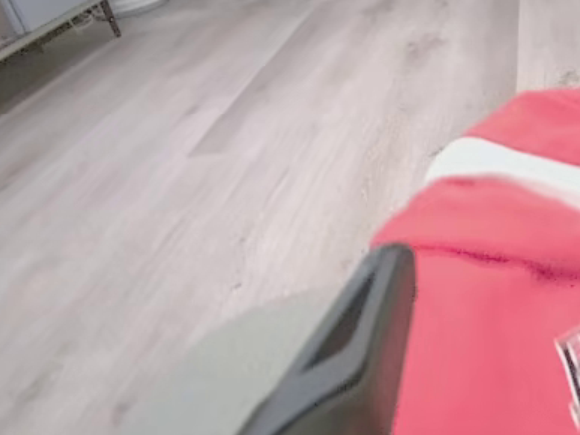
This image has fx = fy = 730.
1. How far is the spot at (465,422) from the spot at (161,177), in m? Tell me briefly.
Looks like 1.55 m.
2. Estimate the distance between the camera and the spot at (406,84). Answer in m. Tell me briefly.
1.73 m from the camera.
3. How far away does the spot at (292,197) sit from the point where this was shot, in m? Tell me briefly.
Somewhere near 1.41 m.
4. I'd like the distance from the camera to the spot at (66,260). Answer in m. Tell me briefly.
1.49 m or so.
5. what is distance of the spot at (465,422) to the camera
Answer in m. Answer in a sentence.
I'd estimate 0.16 m.
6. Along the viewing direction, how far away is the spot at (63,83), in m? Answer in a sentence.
It's 2.58 m away.
